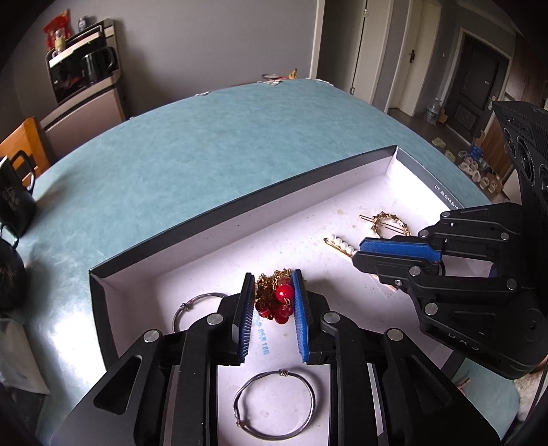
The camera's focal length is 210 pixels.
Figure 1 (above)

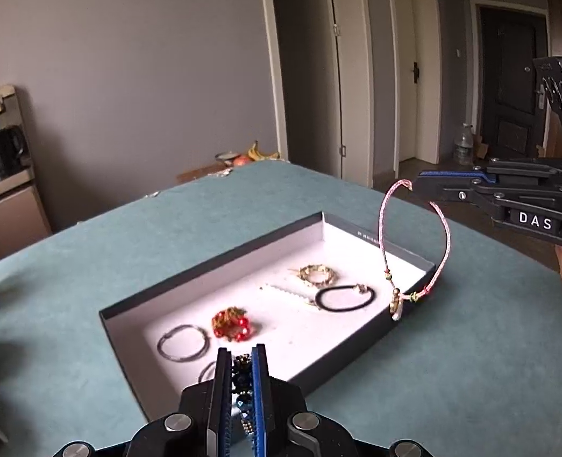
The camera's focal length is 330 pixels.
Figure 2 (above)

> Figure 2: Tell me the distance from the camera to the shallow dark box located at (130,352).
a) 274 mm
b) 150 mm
a) 274 mm
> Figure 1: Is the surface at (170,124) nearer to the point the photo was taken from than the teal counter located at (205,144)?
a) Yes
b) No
b) No
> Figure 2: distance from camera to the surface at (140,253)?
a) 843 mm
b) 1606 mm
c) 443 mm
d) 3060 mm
c) 443 mm
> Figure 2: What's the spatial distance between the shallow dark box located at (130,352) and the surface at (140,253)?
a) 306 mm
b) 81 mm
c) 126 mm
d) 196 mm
d) 196 mm
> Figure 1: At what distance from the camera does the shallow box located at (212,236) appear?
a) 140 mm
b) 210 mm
a) 140 mm
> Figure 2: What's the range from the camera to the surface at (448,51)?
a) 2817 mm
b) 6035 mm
a) 2817 mm
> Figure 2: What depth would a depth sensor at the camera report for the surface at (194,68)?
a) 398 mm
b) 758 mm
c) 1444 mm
c) 1444 mm
